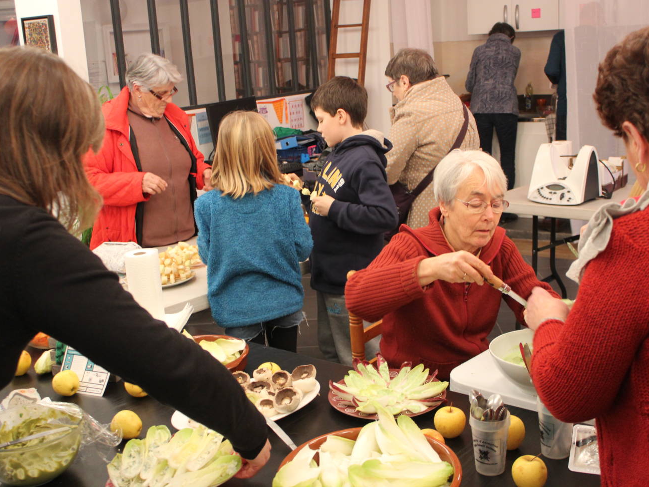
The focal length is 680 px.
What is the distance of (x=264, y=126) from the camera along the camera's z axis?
2580 millimetres

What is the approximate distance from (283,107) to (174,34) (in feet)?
4.05

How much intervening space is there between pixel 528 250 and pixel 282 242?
380 centimetres

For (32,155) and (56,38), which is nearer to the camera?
(32,155)

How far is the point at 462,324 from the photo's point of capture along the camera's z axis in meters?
2.08

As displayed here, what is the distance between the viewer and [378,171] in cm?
282

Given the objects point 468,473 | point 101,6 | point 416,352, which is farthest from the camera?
point 101,6

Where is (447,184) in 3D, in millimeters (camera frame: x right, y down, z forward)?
(375, -181, 2063)

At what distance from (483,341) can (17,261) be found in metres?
1.54

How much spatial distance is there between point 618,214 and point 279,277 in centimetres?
171

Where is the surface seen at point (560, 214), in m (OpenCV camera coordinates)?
(1.30, -0.16, 3.71)

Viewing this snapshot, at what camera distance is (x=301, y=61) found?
7.21 meters

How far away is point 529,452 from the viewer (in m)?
1.39

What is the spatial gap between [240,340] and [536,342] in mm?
1027

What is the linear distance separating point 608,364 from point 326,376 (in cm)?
91

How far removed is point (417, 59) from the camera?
3.53 metres

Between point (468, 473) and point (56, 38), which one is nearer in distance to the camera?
point (468, 473)

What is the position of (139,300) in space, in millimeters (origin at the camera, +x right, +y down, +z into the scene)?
(-505, 156, 1858)

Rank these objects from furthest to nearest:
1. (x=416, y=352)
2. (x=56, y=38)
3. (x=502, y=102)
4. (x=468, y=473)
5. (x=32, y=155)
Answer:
(x=502, y=102), (x=56, y=38), (x=416, y=352), (x=468, y=473), (x=32, y=155)

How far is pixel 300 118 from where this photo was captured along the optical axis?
694 centimetres

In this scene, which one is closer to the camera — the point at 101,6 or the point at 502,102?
the point at 101,6

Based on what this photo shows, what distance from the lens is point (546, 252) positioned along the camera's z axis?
5.83m

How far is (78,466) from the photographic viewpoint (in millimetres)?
1456
